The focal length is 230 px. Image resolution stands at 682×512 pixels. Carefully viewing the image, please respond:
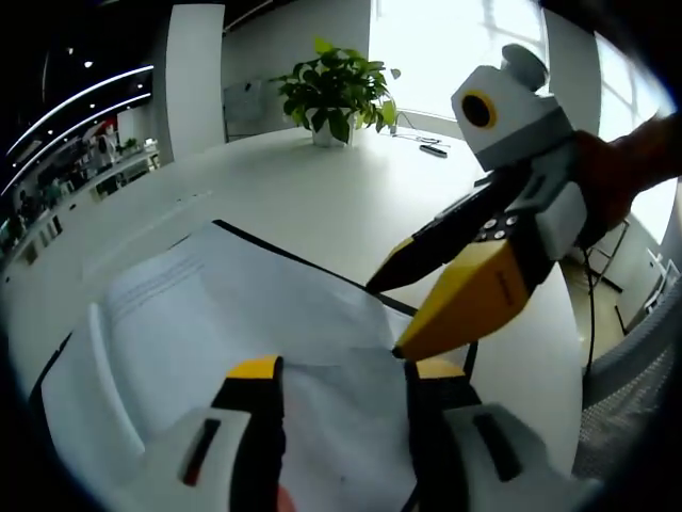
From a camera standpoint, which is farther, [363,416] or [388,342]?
[388,342]

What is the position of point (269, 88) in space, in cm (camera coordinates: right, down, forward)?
(-96.0, -214.7, 217.2)

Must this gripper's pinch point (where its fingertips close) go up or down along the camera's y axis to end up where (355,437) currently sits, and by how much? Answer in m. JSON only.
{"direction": "down", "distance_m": 0.029}

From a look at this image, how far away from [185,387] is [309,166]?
1.459 ft

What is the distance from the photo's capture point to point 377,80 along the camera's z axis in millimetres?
526

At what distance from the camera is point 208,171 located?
474 mm

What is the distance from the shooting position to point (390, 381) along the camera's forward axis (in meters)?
0.106

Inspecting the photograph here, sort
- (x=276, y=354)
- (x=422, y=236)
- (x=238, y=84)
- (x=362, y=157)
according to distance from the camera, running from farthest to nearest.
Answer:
(x=238, y=84)
(x=362, y=157)
(x=422, y=236)
(x=276, y=354)

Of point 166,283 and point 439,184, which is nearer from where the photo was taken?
point 166,283

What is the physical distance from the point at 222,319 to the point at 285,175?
1.087 ft

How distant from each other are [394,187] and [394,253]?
252 mm

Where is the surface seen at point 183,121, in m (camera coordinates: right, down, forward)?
(-1.768, -1.486, 1.668)

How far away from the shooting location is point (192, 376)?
9.9cm

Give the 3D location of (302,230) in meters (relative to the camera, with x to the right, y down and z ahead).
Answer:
(-0.047, -0.028, 0.245)

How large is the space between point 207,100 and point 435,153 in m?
2.656

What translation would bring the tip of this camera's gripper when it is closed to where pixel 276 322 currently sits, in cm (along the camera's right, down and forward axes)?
(-4.8, -1.5, 2.3)

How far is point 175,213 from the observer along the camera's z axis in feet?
0.942

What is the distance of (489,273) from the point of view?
56 mm

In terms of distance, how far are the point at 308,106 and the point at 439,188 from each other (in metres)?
0.433

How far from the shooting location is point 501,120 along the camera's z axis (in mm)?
90

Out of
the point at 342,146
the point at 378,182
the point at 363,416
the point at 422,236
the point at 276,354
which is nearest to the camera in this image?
the point at 363,416

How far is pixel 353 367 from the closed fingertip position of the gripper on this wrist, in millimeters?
4

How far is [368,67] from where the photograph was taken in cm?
47.9

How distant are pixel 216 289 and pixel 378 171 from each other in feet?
1.255

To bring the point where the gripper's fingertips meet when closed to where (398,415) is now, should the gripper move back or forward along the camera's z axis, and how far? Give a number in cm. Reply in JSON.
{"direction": "back", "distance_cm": 2.5}

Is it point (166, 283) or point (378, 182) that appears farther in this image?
point (378, 182)

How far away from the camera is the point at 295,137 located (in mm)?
824
